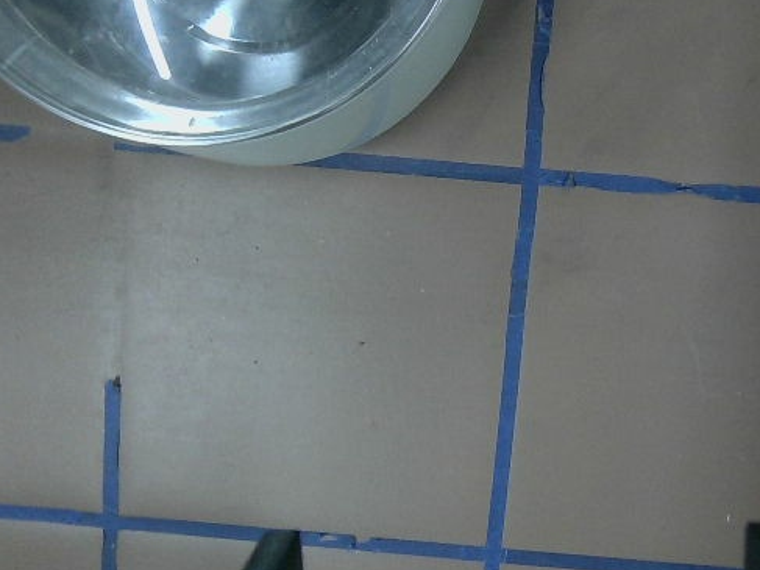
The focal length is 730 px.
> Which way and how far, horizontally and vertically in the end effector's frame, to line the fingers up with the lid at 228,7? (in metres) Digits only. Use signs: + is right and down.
-0.139, -0.177
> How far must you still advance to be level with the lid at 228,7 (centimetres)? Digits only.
24.7
